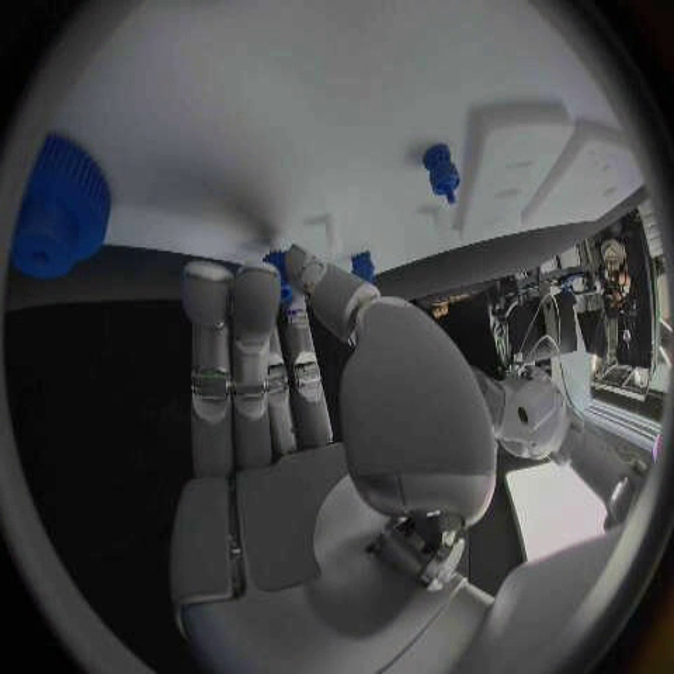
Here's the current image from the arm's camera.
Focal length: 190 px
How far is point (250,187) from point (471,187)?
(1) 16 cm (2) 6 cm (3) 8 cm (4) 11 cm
4

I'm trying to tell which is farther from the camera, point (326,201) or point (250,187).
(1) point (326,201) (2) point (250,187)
1

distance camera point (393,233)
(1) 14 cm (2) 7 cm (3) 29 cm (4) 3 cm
1

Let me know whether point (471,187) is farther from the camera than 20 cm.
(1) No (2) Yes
1

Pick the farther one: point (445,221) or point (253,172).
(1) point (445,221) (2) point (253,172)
1

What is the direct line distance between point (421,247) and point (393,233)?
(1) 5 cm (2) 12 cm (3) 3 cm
1

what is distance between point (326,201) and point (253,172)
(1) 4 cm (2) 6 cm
1

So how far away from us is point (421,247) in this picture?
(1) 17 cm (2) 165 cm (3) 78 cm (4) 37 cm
1

